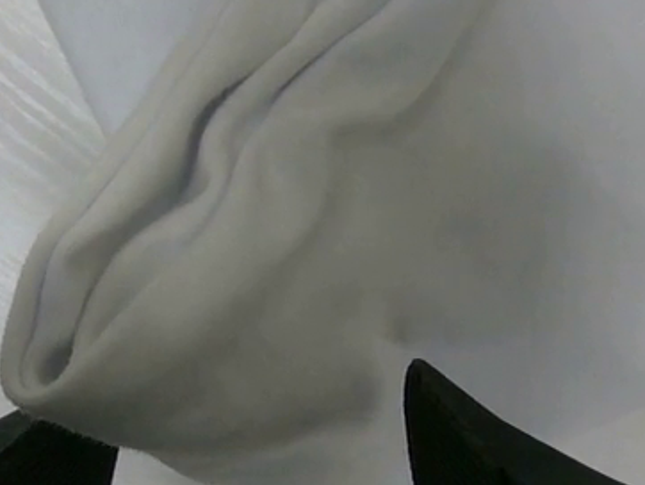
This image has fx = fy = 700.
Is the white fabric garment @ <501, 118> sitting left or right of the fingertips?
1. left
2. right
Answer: 2
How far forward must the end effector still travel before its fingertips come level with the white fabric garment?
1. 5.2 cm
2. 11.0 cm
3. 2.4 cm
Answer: 1
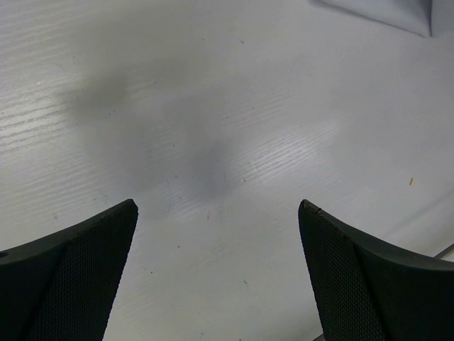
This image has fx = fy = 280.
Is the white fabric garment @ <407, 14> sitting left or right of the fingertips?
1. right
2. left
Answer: 1
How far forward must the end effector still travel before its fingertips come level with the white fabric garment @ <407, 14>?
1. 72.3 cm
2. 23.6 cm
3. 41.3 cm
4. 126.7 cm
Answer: 2
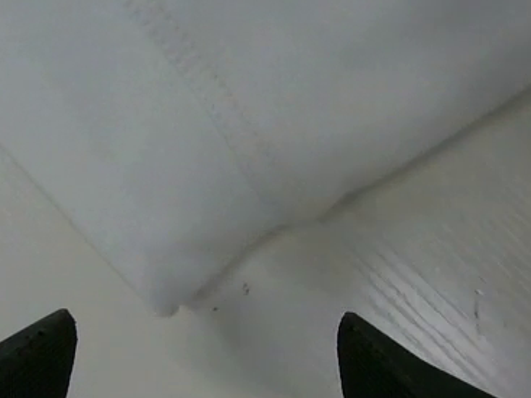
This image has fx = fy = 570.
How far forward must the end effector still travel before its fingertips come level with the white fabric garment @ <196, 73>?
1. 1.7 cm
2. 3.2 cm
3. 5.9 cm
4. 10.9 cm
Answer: 3
